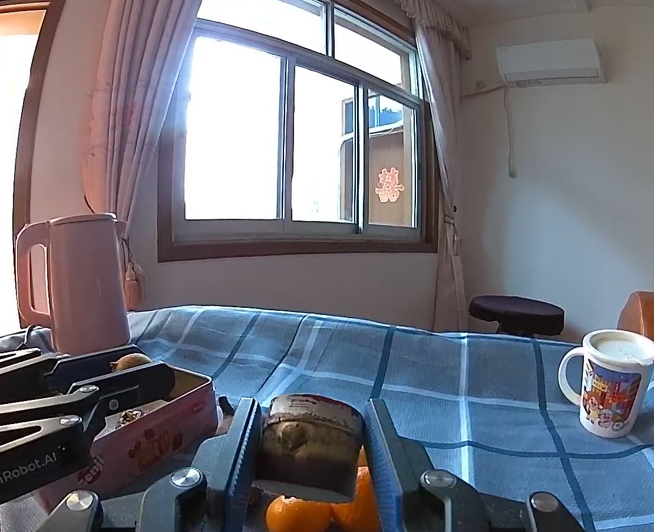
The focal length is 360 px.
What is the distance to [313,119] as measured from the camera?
5.925 ft

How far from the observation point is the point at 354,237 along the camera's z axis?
76.42 inches

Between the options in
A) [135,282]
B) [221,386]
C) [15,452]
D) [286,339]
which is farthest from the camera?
[135,282]

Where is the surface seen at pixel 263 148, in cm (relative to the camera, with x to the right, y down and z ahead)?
(-28.8, -55.7, 161.9)

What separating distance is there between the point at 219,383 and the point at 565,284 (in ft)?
7.751

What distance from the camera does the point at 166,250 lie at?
1250mm

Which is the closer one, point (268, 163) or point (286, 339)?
point (286, 339)

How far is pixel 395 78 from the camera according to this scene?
7.616 feet

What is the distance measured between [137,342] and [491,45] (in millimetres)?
2994

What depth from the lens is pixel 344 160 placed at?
6.527ft

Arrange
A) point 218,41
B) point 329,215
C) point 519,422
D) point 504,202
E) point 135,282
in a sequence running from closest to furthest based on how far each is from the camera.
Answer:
point 519,422
point 135,282
point 218,41
point 329,215
point 504,202

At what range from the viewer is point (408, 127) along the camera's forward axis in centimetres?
235.4

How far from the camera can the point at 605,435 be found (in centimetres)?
26.9

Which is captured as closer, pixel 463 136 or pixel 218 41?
pixel 218 41

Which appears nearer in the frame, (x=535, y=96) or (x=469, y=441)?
(x=469, y=441)

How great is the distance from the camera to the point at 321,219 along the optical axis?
1909 millimetres

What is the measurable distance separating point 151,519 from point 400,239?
2.232m

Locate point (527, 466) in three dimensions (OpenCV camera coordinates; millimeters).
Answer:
(180, 167, 245)

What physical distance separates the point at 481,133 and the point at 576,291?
4.313ft

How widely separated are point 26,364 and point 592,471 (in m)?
0.428

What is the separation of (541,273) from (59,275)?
100.19 inches

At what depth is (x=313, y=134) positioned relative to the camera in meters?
1.817

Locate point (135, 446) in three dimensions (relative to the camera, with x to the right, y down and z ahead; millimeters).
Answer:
(-148, 135, 224)
